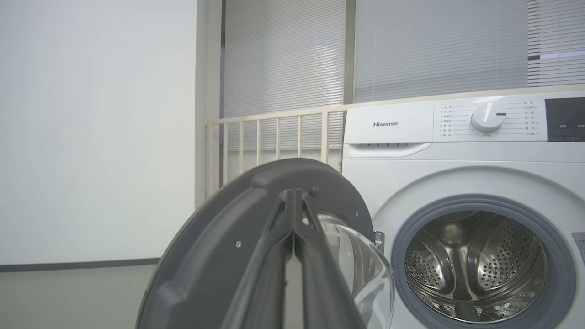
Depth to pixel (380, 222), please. About 61.9 centimeters.
